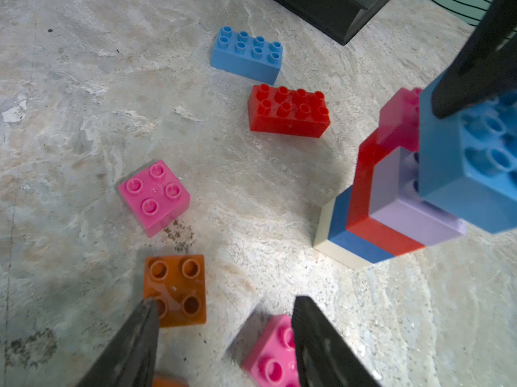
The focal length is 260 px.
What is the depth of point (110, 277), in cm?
14.5
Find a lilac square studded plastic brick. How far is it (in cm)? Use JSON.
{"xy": [397, 207], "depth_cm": 11.3}
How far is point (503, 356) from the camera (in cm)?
16.2
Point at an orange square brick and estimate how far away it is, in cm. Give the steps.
Pixel: (174, 278)
Edges: (143, 292), (205, 290)
Apparent size = √((205 - 143)² + (292 - 290)²) = 62 px
Real size ≈ 3.1 cm
Distance = focal length × real size / apparent size = 260 × 3.1 / 62 = 13.0 cm
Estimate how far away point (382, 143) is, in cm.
14.5
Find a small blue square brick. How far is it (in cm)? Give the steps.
Pixel: (242, 55)
Edges: (214, 44), (280, 65)
Apparent size = √((280 - 214)² + (65 - 44)²) = 69 px
Real size ≈ 6.3 cm
Distance = focal length × real size / apparent size = 260 × 6.3 / 69 = 23.7 cm
